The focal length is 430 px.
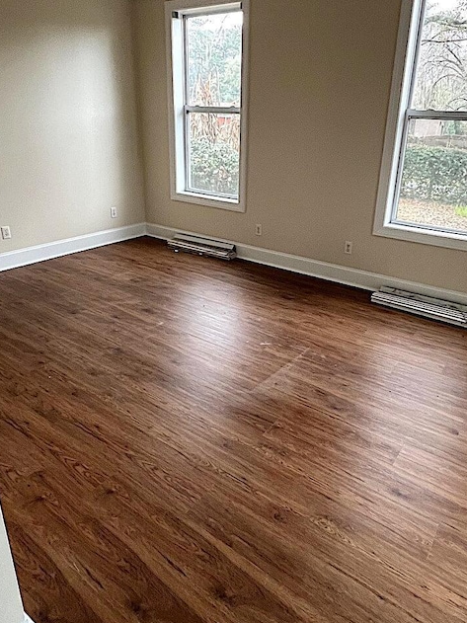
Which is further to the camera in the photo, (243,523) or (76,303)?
(76,303)

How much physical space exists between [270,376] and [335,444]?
24.8 inches

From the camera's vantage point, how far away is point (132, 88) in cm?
464

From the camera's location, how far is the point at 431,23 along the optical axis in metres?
2.86

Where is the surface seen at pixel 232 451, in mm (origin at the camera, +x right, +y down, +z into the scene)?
(0, 632, 2021)

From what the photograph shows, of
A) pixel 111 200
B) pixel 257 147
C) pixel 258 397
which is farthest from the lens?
pixel 111 200

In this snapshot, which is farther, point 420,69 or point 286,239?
point 286,239

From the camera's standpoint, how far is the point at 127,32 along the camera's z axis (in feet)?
14.4

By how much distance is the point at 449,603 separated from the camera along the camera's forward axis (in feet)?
4.64

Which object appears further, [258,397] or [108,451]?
[258,397]

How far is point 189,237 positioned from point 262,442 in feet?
10.6

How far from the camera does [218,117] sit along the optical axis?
4.29 m

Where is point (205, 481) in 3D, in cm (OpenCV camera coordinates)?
(-11, 70, 187)

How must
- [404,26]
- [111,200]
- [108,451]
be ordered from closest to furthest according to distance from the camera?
1. [108,451]
2. [404,26]
3. [111,200]

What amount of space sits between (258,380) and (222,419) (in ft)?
1.30

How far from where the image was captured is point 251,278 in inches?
158

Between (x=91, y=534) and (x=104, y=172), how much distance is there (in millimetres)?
3950

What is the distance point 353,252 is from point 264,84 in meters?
1.75

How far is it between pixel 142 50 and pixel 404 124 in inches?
119

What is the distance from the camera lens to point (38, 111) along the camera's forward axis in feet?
13.0

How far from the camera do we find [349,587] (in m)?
1.47

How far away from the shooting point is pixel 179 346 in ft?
9.51

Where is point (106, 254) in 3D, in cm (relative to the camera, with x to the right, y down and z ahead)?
(-137, -63, 465)
